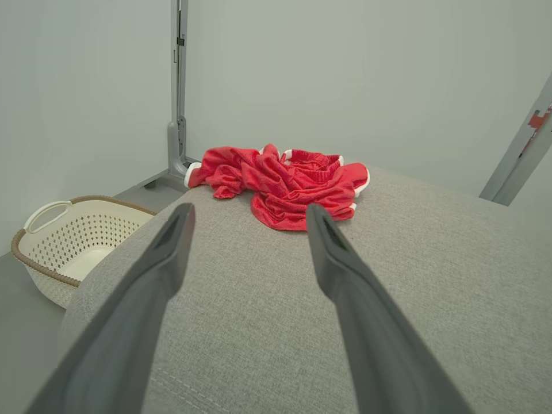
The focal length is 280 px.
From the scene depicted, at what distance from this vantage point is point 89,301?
23.6 centimetres

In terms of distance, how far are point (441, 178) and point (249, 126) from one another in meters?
0.581

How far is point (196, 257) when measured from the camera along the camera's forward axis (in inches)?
10.85

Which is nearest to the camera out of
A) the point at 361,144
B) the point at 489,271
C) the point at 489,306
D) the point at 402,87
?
the point at 489,306

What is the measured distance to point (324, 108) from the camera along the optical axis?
828 millimetres

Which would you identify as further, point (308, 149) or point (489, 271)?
point (308, 149)

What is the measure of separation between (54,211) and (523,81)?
3.584 feet

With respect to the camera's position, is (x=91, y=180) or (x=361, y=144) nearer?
(x=91, y=180)

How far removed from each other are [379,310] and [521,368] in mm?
262

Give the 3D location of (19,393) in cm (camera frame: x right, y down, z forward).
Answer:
(-41.8, 30.8, 40.4)

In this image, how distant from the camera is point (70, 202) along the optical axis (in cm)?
59.6

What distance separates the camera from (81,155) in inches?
24.36

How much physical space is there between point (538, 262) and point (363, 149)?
1.787 feet

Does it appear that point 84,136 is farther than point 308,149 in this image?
No

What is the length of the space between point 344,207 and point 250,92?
0.673 m

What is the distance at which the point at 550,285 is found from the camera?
1.053 feet

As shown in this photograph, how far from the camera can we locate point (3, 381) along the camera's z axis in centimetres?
41.0

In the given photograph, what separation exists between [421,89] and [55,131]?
0.864 m

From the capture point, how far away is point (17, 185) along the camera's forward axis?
19.52 inches

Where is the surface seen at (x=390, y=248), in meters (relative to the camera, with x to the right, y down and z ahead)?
(0.125, 0.046, 0.327)

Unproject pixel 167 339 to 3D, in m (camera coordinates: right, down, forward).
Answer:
(-0.085, 0.105, 0.215)

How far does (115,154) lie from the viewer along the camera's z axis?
0.717 metres

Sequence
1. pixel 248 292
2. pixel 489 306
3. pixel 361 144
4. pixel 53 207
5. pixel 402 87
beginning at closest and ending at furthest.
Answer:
pixel 248 292 < pixel 489 306 < pixel 53 207 < pixel 402 87 < pixel 361 144
